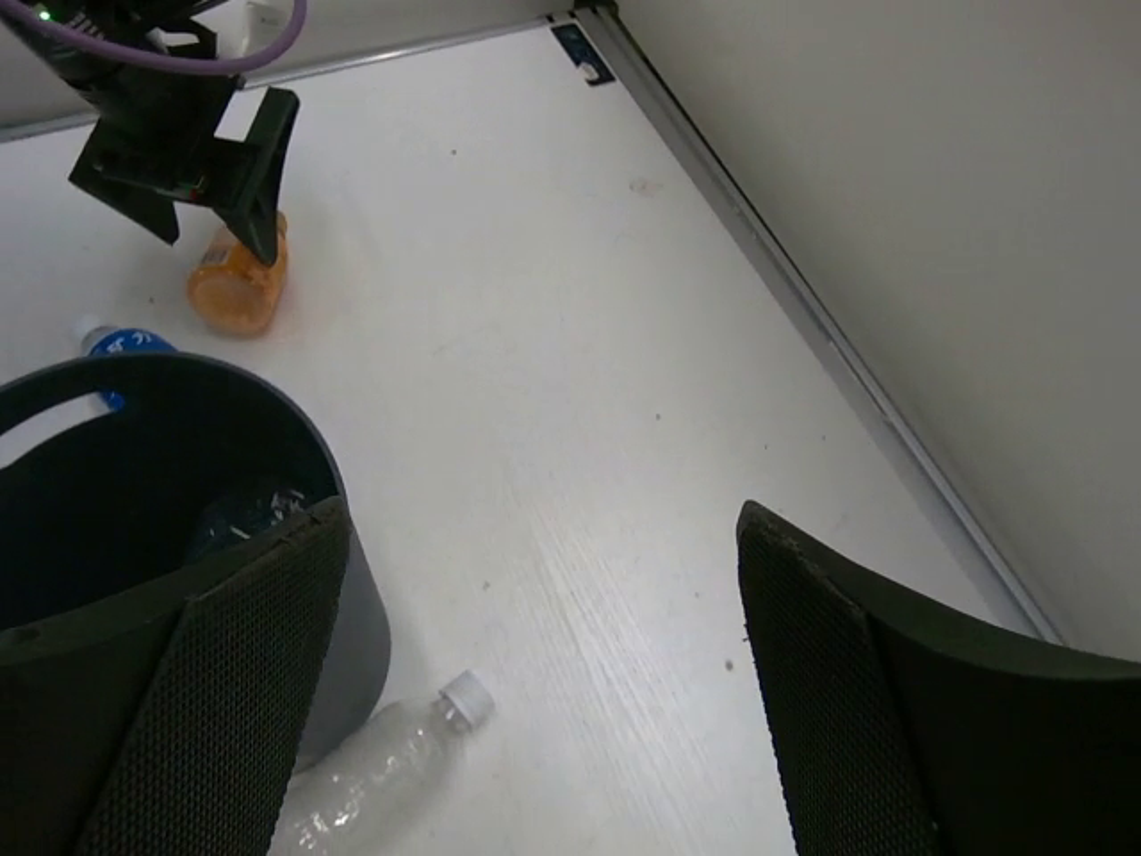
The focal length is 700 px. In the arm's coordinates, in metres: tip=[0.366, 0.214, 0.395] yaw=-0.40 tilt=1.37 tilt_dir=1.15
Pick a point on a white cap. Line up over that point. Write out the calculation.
White cap: at (469, 696)
Spot straight below the gripper: (502, 716)
Offset right in the image: about -0.022 m
Offset up in the image: about 0.008 m
Image right, in the arm's axes = (cos(yaw), sin(yaw)) = (cos(-0.40), sin(-0.40)) = (0.921, -0.389)
Image up, in the arm's axes = (-sin(yaw), cos(yaw)) = (0.389, 0.921)
Move = offset right * image right + offset up * image up = -0.022 * (0.921, -0.389) + 0.008 * (0.389, 0.921) = (-0.017, 0.016) m
New position = tip + move = (0.366, 0.214) + (-0.017, 0.016) = (0.349, 0.230) m
Distance to move = sqrt((-0.017)^2 + 0.016^2) = 0.023 m
Lined up already (within 0.02 m)? 0.023 >= 0.02, so no
